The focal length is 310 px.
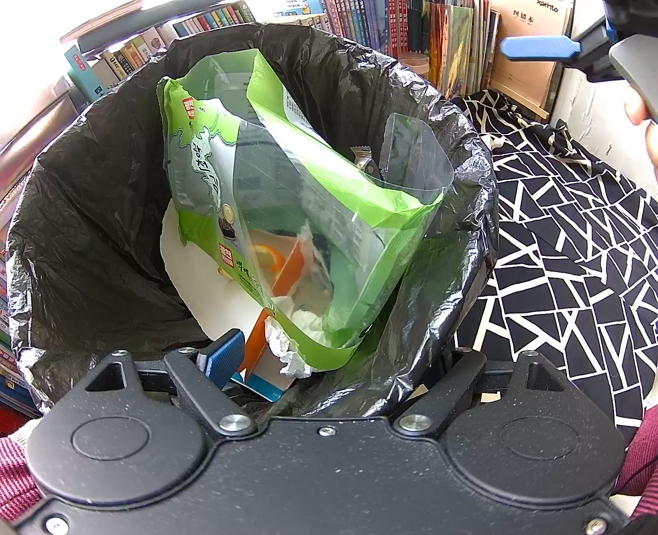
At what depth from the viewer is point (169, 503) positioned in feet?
0.118

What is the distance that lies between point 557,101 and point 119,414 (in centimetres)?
78.7

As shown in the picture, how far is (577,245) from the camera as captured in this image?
35.7 centimetres

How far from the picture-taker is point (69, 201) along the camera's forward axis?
0.170 meters

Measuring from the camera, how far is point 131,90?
0.571ft

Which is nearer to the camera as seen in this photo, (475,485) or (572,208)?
(475,485)

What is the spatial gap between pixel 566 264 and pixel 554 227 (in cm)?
6.9

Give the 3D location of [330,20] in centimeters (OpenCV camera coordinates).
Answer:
(0.9, -31.8, 31.5)

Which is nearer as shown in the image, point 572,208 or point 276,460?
point 276,460

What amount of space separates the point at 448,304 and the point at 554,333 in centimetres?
32.4

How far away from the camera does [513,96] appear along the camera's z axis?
1.696 feet

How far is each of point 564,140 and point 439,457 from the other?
0.690 metres

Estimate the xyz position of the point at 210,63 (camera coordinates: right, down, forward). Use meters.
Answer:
(-0.089, -0.156, 0.195)

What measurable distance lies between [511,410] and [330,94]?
0.258 m

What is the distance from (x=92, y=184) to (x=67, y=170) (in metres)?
0.026

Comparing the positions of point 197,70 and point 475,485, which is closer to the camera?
point 475,485

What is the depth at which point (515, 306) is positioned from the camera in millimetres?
322

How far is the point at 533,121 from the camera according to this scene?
20.24 inches

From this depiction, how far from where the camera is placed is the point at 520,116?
518 mm

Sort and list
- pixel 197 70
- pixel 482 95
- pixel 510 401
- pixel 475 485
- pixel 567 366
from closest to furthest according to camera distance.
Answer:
pixel 475 485 → pixel 510 401 → pixel 197 70 → pixel 567 366 → pixel 482 95

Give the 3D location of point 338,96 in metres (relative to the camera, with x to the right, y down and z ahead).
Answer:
(0.012, -0.139, 0.233)

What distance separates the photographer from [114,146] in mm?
186

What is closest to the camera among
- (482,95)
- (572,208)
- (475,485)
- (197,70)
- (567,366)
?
(475,485)
